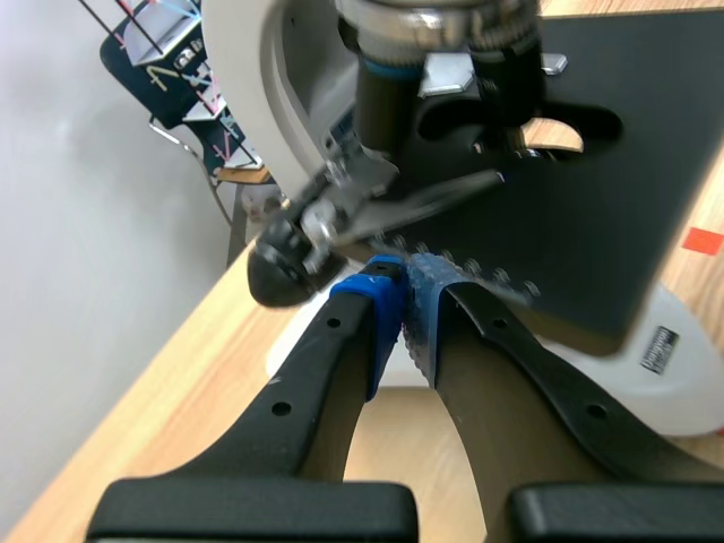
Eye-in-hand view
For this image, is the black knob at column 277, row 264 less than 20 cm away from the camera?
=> No.
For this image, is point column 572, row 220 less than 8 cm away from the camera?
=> No.
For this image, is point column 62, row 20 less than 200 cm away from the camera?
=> Yes.
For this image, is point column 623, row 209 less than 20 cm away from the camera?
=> Yes.
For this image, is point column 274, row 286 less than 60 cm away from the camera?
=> Yes.
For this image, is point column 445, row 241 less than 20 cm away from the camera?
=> Yes.
